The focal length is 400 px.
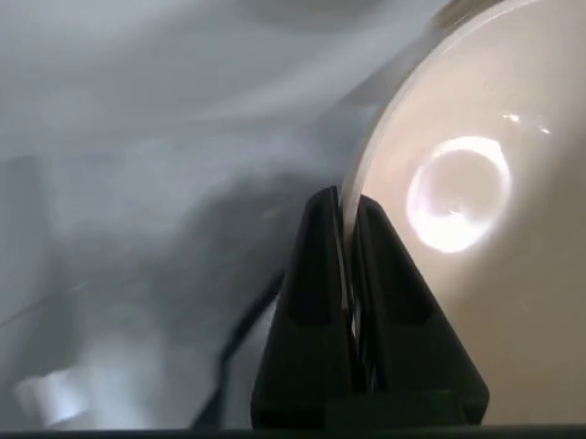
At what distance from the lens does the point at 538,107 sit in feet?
0.511

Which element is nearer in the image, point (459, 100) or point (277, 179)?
point (459, 100)

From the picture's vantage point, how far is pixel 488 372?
0.512 ft

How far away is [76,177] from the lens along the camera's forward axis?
2.116 ft

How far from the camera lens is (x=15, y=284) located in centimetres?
50.8

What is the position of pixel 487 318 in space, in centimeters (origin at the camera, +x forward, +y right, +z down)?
(16.8, 8.5, 4.4)

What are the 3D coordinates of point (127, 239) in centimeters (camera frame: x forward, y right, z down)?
(67.6, -27.4, 3.4)

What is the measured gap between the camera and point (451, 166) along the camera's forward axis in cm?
16.7

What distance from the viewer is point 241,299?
0.731m

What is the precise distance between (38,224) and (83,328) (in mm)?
210

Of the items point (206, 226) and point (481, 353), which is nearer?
point (481, 353)

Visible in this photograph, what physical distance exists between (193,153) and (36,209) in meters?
0.239

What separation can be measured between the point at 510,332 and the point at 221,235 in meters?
0.583

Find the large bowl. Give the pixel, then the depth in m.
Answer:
(535,232), 0.173 m

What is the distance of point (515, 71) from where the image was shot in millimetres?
144

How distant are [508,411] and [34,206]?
62.2 cm

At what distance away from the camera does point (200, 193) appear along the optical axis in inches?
27.00
